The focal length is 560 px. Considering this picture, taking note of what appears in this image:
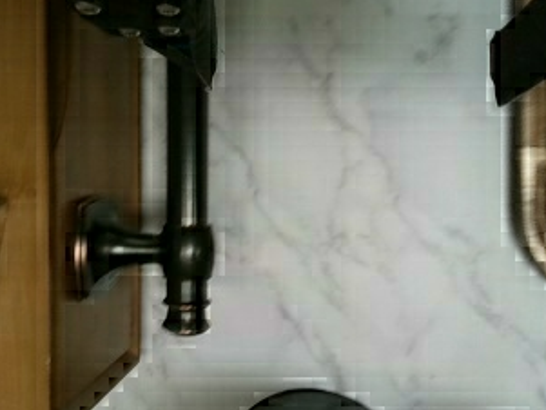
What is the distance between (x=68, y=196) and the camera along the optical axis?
0.252 m

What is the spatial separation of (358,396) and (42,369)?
198 mm

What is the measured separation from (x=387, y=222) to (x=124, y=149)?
0.164 meters

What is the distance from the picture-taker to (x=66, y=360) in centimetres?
25.5

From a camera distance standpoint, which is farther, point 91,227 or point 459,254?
point 459,254

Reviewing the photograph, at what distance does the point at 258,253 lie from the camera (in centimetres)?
35.5

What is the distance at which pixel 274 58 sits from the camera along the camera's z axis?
34.5 centimetres

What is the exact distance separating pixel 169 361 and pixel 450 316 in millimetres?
179

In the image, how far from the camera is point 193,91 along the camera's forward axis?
269 millimetres

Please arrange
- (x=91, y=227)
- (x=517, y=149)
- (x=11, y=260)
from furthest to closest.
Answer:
1. (x=517, y=149)
2. (x=91, y=227)
3. (x=11, y=260)

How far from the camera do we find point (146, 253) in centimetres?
27.6

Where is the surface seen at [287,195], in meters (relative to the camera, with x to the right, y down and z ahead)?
(0.009, -0.006, 0.351)

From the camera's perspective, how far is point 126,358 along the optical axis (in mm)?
334

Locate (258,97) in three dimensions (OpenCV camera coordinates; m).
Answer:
(-0.009, -0.067, 0.348)

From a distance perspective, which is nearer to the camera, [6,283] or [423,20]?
[6,283]

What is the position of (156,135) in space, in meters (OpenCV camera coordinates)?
(-0.075, -0.045, 0.357)

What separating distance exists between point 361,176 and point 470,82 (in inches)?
3.26

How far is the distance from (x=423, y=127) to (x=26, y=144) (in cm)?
22.3

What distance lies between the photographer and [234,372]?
1.189ft

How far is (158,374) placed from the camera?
0.367 m

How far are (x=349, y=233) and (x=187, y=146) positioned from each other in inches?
5.01

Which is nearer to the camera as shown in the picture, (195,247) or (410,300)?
(195,247)

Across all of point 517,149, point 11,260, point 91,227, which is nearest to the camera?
point 11,260
